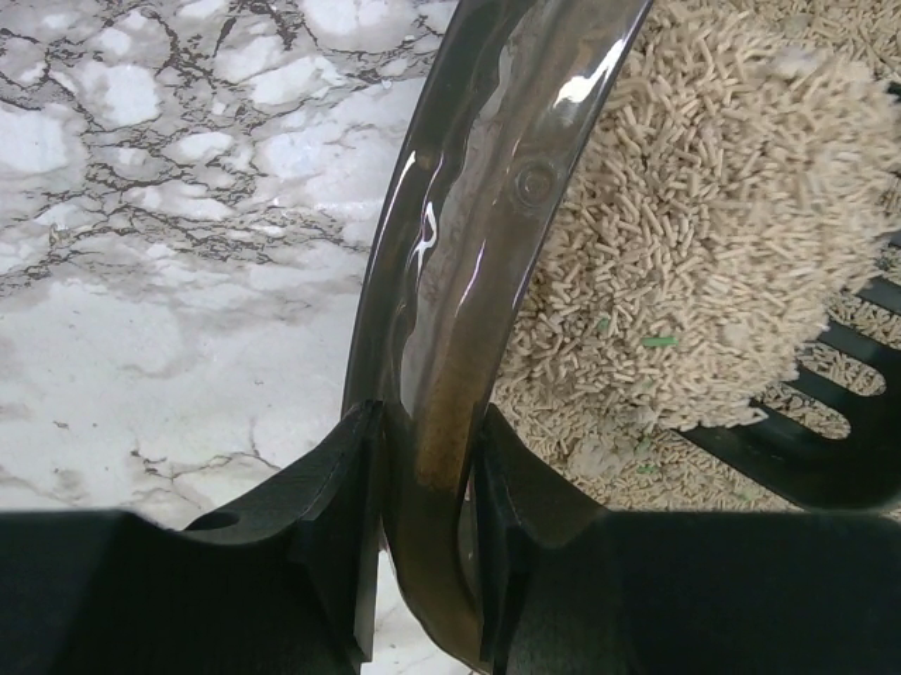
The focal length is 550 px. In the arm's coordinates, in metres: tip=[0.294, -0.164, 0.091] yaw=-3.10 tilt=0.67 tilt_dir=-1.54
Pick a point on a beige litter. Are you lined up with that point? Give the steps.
Beige litter: pixel (677, 298)
Where the gripper would land if it went straight down: (430, 413)
Gap right in the image ≈ 0.087 m
Gap up in the image ≈ 0.024 m
Image right, in the arm's axes = (cos(yaw), sin(yaw)) = (cos(-3.10), sin(-3.10)) = (-0.999, -0.042)
Image up, in the arm's axes = (-sin(yaw), cos(yaw)) = (0.042, -0.999)
Move = gap right × image right + gap up × image up = 0.087 × (-0.999, -0.042) + 0.024 × (0.042, -0.999) = (-0.086, -0.028) m
Target = tip + move = (0.294, -0.164) + (-0.086, -0.028) = (0.208, -0.192) m
Distance to move = √((-0.086)² + (-0.028)²) = 0.090 m
Lined up (within 0.02 m)? 0.090 ≥ 0.02, so no
